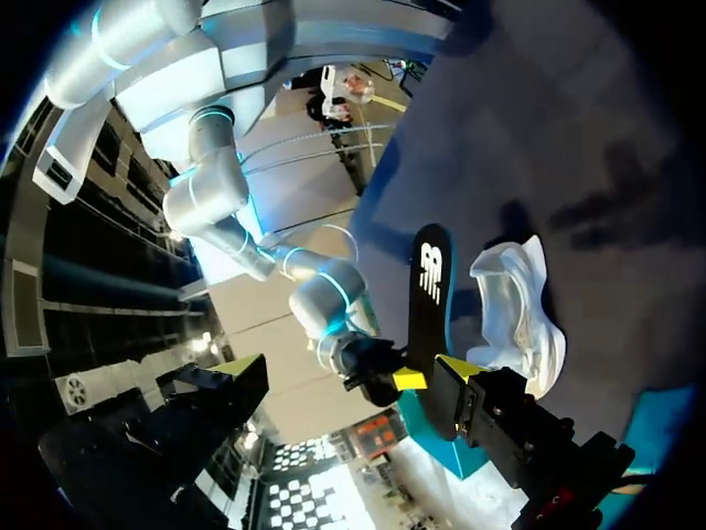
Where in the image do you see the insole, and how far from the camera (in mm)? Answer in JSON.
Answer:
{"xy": [427, 320], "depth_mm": 226}

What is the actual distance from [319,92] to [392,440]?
5.639 meters

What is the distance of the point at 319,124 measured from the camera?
2.411 m

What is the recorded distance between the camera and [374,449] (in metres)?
3.426

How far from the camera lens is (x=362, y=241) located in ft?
3.174

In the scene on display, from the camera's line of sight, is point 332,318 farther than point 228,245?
No

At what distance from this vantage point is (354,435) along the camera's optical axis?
3.451m

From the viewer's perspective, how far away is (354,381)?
31.1 centimetres

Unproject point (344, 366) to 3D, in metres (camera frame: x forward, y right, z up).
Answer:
(0.385, -0.011, -0.167)

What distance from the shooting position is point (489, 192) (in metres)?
0.328

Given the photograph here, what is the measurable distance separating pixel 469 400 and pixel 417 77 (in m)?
1.199

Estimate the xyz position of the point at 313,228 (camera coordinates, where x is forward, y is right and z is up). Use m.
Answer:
(2.315, -0.374, 0.431)

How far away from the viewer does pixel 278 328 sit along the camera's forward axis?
216.5cm

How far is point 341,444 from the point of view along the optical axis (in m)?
3.408

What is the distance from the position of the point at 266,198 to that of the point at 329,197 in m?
0.676

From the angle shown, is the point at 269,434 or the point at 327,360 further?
the point at 269,434

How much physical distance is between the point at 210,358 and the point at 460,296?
667.6cm

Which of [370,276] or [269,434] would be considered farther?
[269,434]
